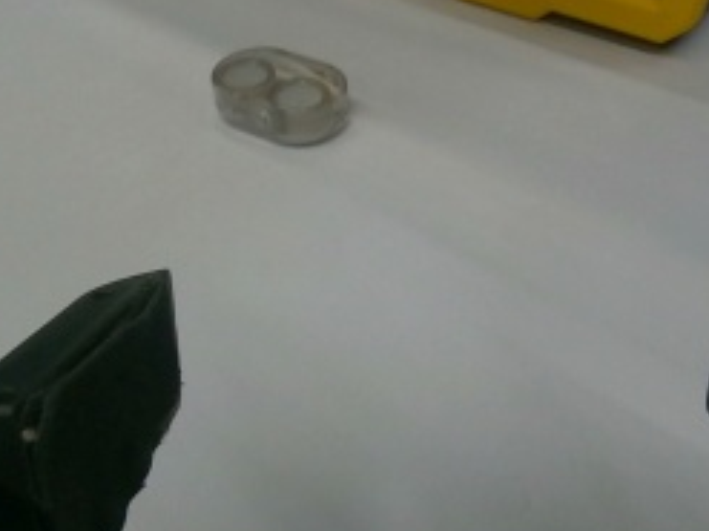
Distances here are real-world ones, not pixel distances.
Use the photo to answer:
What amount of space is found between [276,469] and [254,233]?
0.094 meters

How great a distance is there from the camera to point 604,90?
28.8 cm

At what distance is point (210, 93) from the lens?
0.299m

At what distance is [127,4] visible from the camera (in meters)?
0.367

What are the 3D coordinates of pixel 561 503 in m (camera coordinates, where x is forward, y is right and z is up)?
(0.160, 0.054, -0.062)

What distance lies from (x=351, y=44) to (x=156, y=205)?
0.142 m

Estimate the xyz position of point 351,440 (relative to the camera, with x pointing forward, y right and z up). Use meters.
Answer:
(0.175, -0.001, -0.049)

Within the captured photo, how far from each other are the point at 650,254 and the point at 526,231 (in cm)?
4.4

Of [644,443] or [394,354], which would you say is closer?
[644,443]

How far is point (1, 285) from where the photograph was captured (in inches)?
8.73

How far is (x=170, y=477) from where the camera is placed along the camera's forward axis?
0.560ft

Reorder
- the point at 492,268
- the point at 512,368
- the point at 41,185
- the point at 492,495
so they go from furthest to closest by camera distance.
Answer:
1. the point at 41,185
2. the point at 492,268
3. the point at 512,368
4. the point at 492,495

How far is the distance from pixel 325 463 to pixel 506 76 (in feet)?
0.691

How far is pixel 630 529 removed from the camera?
6.07 inches

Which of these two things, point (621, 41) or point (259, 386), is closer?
point (259, 386)

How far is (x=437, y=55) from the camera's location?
314mm

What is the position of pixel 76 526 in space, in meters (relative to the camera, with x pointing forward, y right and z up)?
(0.067, -0.029, -0.028)

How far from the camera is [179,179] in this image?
10.13 inches

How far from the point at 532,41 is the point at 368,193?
14.4cm

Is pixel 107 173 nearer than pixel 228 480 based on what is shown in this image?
No

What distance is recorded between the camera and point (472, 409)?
17.9 centimetres

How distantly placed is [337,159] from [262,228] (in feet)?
0.159

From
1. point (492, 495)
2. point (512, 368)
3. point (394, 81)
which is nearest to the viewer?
point (492, 495)
